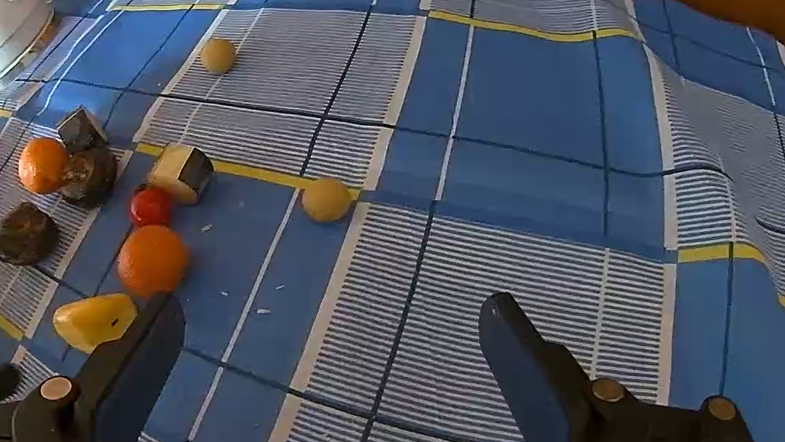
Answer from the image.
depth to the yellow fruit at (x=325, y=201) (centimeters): 22.8
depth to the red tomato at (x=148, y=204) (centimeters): 24.2
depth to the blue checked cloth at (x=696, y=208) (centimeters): 18.0
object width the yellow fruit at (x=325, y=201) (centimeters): 2.4
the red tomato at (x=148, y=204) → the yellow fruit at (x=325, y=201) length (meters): 0.103
